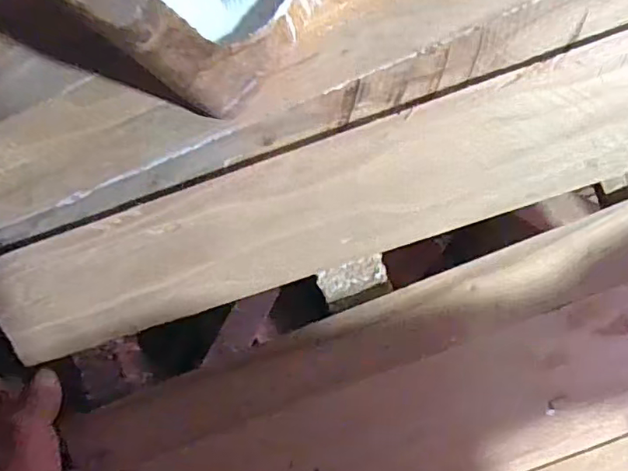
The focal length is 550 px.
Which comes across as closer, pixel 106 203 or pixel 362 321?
pixel 362 321

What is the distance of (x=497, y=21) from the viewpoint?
447 mm

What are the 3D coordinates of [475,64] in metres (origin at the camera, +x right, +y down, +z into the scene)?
(0.132, -0.137, 0.448)

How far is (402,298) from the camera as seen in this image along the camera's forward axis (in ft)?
1.47

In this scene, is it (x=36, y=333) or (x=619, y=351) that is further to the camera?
(x=36, y=333)

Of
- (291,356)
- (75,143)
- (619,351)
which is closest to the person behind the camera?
(619,351)

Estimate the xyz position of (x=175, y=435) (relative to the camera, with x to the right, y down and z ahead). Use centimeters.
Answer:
(-12.0, 17.8, 49.6)

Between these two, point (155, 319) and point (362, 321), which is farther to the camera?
point (155, 319)

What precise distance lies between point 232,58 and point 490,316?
0.894 ft

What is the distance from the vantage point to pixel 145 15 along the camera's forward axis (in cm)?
32.5

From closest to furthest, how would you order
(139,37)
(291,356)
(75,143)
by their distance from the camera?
1. (139,37)
2. (291,356)
3. (75,143)

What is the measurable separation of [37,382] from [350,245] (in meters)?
0.29

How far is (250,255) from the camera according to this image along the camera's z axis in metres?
0.48

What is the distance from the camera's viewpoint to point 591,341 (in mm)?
416

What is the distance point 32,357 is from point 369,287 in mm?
300

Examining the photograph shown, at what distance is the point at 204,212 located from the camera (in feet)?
1.57

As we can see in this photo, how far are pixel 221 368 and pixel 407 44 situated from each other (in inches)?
12.50

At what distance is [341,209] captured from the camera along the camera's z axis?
456 millimetres

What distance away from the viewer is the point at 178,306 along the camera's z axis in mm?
505

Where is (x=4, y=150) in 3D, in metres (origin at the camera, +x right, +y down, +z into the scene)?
(-0.270, -0.072, 0.540)

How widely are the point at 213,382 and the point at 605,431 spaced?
0.34 m

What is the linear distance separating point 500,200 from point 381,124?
0.373 feet

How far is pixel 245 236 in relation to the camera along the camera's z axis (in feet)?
1.56
